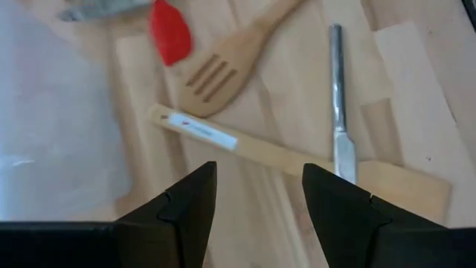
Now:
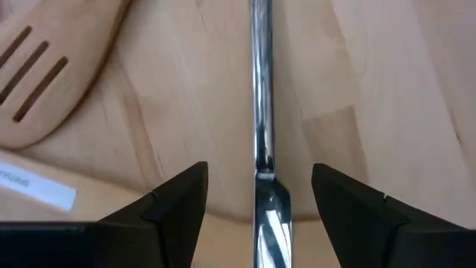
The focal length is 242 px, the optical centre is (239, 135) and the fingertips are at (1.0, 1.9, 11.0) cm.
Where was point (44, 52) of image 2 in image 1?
[223, 67]
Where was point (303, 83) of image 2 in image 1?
[360, 85]
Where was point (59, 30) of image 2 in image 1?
[232, 55]
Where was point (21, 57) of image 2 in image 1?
[211, 70]
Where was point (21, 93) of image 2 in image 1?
[209, 88]
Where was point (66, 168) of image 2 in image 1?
[228, 128]
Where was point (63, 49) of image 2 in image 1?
[233, 65]
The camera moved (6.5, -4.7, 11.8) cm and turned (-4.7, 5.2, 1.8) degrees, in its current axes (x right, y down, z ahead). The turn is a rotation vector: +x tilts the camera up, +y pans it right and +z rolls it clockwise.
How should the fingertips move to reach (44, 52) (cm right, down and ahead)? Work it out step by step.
In image 1: (223, 67)
Lens distortion: small
Corrected for the turn = (223, 67) rotated by (4.7, -5.2, -1.8) degrees = (197, 45)
Shift in x = 197 - 44 = 153 px
Pixels from centre = 197 - 239 = -42 px
Depth = (focal length * move right - pixels from centre * move ahead) / shift = (242 * 6.5 - (-42) * 11.8) / 153 = (1573 - (-495.6)) / 153 = 2068.6 / 153 = 13.5 cm
Right of the camera: about -11.1 cm
Down from the camera: about -4.7 cm
From the fingertips = (right, down, depth) - fingertips = (-11.1, -4.7, 13.5) - (1.0, 1.9, 11.0) = (-12.1, -6.6, 2.5) cm
Between the fingers? no
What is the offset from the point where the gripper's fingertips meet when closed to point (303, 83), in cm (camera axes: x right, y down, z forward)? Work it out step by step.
In image 1: (360, 85)
Lens distortion: small
Corrected for the turn = (360, 85) rotated by (4.7, -5.2, -1.8) degrees = (334, 63)
Shift in x = 334 - 303 = 31 px
Pixels from centre = 334 - 239 = 95 px
Depth = (focal length * move right - pixels from centre * move ahead) / shift = (242 * 6.5 - 95 * 11.8) / 31 = (1573 - 1121) / 31 = 452 / 31 = 14.6 cm
Right of the camera = (x - centre x) * depth / focal length = (303 - 239) * 14.6 / 242 = 3.9 cm
Down from the camera = (y - centre y) * depth / focal length = (83 - 135) * 14.6 / 242 = -3.1 cm
From the fingertips = (right, down, depth) - fingertips = (3.9, -3.1, 14.6) - (1.0, 1.9, 11.0) = (2.9, -5.0, 3.6) cm
Between the fingers? no
